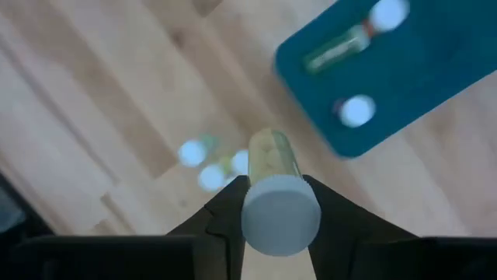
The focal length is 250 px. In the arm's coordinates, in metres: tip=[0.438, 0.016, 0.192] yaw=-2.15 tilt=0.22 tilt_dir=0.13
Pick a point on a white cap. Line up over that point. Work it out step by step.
White cap: pixel (279, 214)
Where the gripper would land: (275, 184)
Error right in the image ~ 0.003 m
Error up in the image ~ 0.003 m
Image right, in the arm's axes = (cos(yaw), sin(yaw)) = (cos(-2.15), sin(-2.15)) = (-0.547, -0.837)
Image up, in the arm's axes = (-sin(yaw), cos(yaw)) = (0.837, -0.547)
Move = error right * image right + error up * image up = 0.003 * (-0.547, -0.837) + 0.003 * (0.837, -0.547) = (0.001, -0.004) m
Goal = tip + move = (0.438, 0.016) + (0.001, -0.004) = (0.439, 0.012) m
Distance to move = sqrt(0.001**2 + (-0.004)**2) = 0.004 m
Lined up before moving (within 0.02 m)? 0.004 < 0.02, so yes
